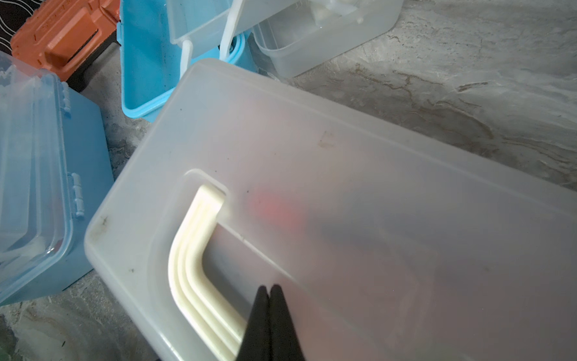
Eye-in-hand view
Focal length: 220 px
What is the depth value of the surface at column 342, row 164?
I'd say 0.106 m.

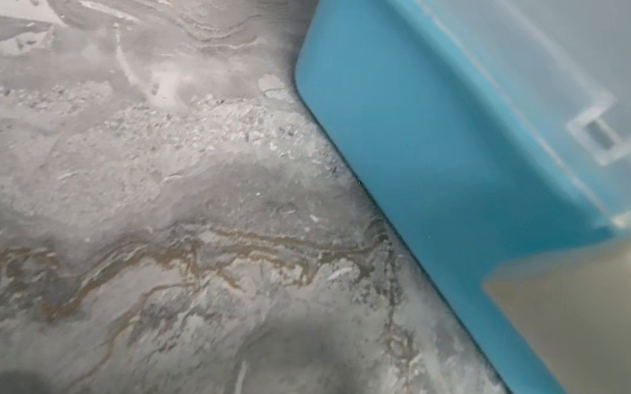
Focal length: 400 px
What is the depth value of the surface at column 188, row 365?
I'd say 0.110 m.

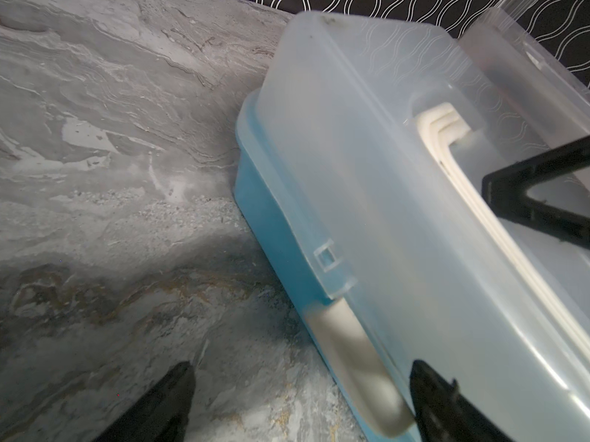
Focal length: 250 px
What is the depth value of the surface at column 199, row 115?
I'd say 0.212 m.

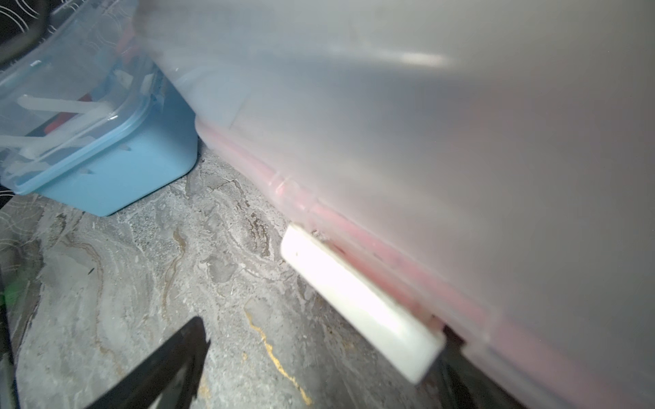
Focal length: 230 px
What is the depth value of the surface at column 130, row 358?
I'd say 0.170 m.

